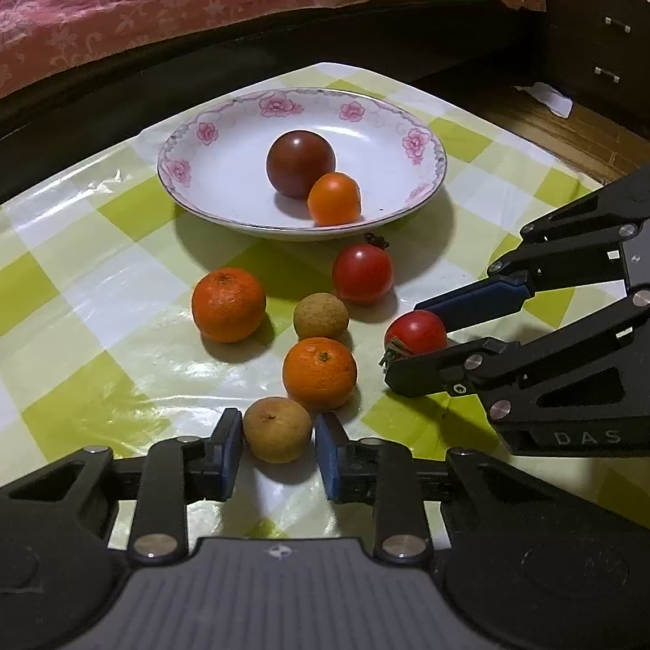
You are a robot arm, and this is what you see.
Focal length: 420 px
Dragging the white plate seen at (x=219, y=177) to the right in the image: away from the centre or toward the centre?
Toward the centre
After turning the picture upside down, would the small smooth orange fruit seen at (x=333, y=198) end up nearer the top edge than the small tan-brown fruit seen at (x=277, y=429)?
No
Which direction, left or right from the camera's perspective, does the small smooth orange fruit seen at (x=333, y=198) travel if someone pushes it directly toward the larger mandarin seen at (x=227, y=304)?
Left
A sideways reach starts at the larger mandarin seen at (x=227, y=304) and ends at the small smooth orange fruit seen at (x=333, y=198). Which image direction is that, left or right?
Right
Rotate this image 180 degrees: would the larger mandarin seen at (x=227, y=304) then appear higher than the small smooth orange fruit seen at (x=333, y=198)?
Yes
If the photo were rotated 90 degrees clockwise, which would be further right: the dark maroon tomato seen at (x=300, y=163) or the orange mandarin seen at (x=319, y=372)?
The dark maroon tomato
